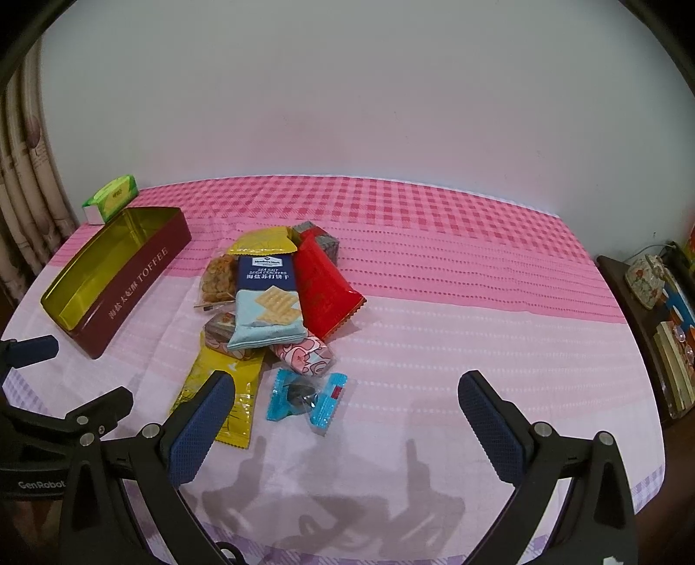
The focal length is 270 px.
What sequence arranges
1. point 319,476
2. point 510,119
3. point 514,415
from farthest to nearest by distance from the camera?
point 510,119, point 319,476, point 514,415

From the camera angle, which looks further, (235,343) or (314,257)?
(314,257)

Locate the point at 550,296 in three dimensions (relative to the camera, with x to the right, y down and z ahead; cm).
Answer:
(27.1, 0.2, 27.9)

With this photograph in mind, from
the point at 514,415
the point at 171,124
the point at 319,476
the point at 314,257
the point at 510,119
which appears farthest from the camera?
the point at 171,124

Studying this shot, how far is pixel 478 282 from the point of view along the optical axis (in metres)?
0.29

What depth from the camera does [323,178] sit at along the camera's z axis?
0.47 m

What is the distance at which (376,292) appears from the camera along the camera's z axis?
0.28m

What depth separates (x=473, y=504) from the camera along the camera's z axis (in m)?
0.14

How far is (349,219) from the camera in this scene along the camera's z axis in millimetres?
374

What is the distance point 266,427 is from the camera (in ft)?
0.59

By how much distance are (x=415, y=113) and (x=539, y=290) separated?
34.9 centimetres

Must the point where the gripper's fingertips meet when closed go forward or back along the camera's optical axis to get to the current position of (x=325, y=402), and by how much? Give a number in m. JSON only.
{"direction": "forward", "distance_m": 0.048}

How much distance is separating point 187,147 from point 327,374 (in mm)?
561

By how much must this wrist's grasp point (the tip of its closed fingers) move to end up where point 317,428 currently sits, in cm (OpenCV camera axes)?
(-2.2, 6.4, 5.4)

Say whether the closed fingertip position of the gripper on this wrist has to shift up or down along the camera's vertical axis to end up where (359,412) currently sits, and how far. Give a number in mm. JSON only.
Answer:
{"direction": "down", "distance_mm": 54}

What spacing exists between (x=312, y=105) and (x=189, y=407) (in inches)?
19.26

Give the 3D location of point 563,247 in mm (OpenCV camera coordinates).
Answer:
(394, -87, 362)

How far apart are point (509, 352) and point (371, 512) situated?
7.61 inches

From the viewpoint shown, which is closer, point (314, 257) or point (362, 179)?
point (314, 257)

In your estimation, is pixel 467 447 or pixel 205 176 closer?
pixel 467 447

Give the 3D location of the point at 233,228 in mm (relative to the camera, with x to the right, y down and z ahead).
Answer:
(-162, -96, 356)

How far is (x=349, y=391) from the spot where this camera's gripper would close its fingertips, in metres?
0.09

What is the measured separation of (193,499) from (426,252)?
35.7 cm

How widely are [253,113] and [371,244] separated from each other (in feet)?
1.16

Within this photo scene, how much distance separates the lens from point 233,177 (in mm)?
496

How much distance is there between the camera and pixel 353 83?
0.35m

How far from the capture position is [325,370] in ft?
0.71
